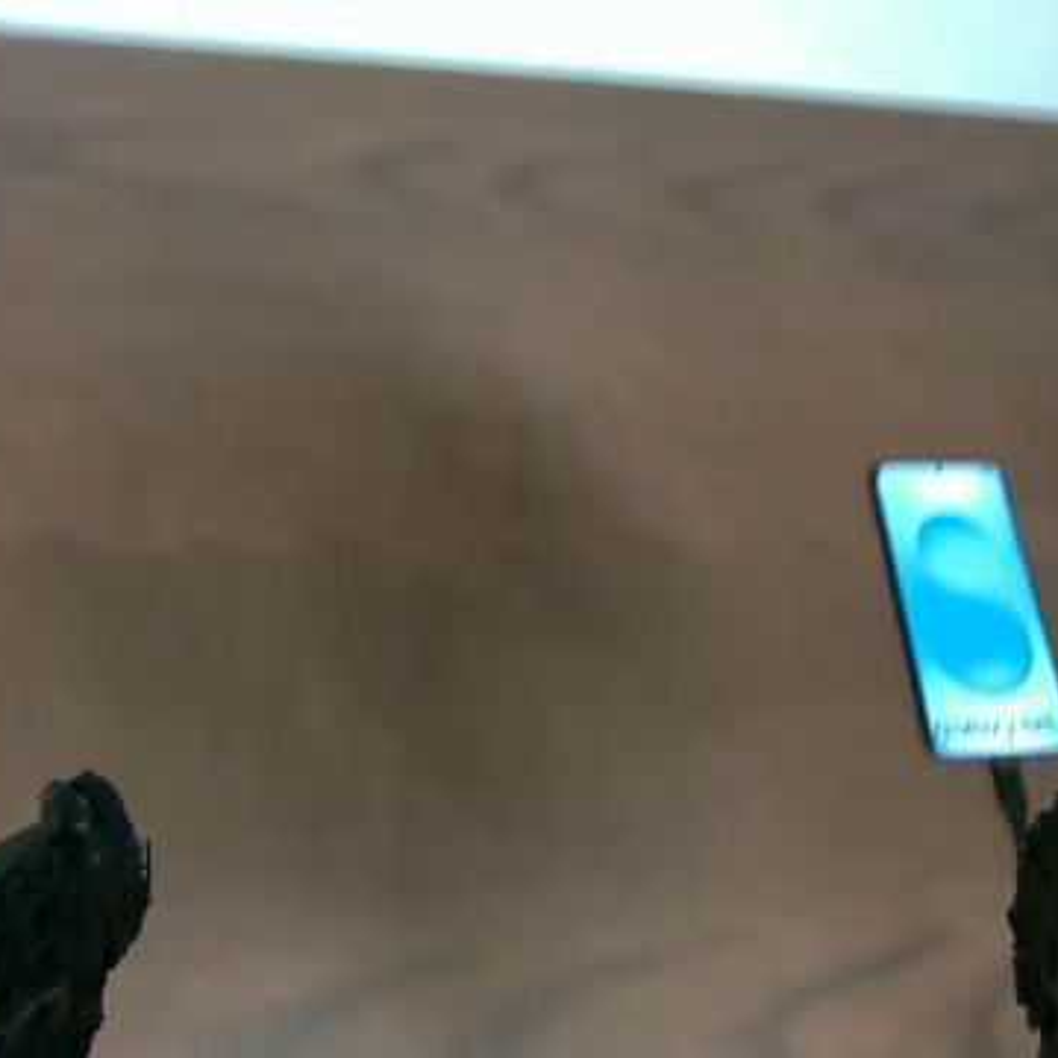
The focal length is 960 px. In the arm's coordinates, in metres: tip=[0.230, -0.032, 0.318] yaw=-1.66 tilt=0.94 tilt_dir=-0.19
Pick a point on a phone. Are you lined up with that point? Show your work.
Phone: at (991, 700)
Spot straight below the gripper: (458, 980)
Error right in the image ≈ 0.252 m
Error up in the image ≈ 0.127 m
Image right, in the arm's axes = (cos(yaw), sin(yaw)) = (cos(-1.66), sin(-1.66)) = (-0.089, -0.996)
Image up, in the arm's axes = (-sin(yaw), cos(yaw)) = (0.996, -0.089)
Move = error right · image right + error up · image up = 0.252 · (-0.089, -0.996) + 0.127 · (0.996, -0.089) = (0.104, -0.262) m
New position = tip + move = (0.230, -0.032) + (0.104, -0.262) = (0.334, -0.294) m
Length of the move = √(0.104² + (-0.262)²) = 0.282 m
Lined up (within 0.02 m)? 0.282 ≥ 0.02, so no
